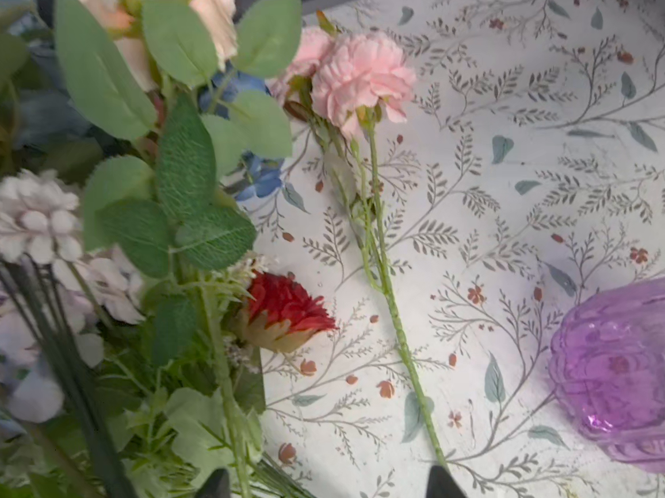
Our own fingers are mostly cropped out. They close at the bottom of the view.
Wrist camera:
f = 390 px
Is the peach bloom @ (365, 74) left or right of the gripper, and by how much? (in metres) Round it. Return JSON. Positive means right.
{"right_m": 0.03}
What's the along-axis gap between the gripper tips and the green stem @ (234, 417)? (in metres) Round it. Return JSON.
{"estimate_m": 0.07}
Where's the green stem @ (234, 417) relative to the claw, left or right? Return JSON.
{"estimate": "left"}
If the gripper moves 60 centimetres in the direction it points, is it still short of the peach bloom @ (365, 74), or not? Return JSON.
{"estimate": false}
